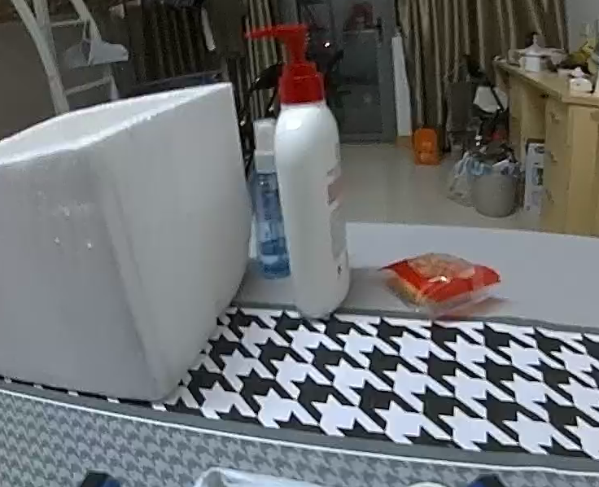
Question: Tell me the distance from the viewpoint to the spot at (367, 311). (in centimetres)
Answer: 35.1

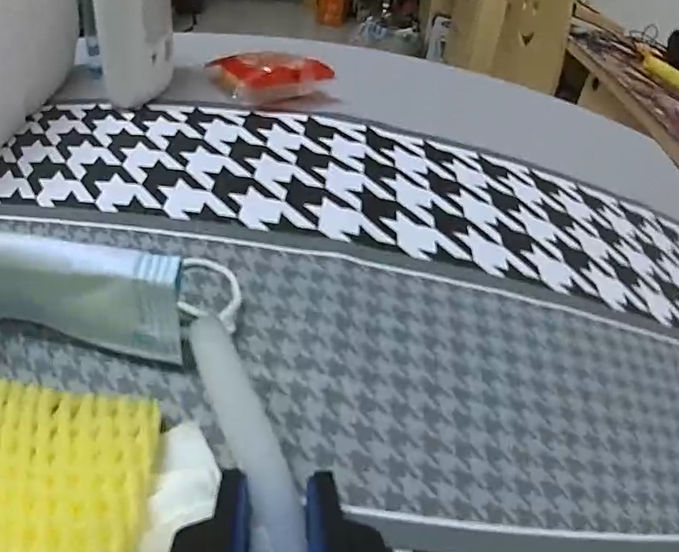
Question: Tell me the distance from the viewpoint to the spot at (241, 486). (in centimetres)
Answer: 10.3

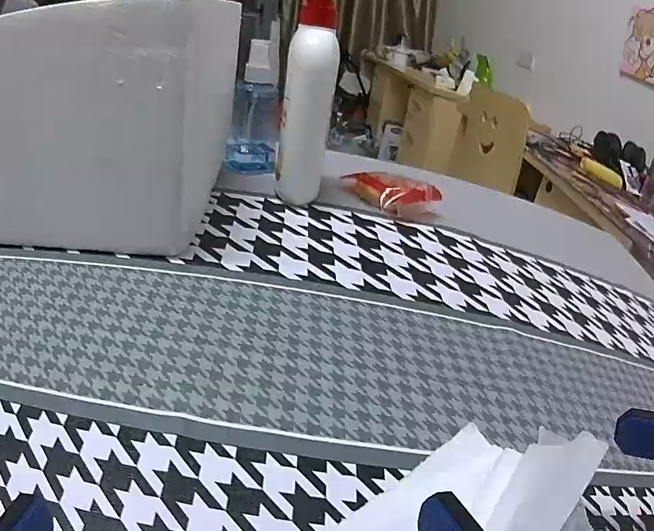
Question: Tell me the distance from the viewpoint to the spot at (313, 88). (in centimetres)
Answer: 31.2

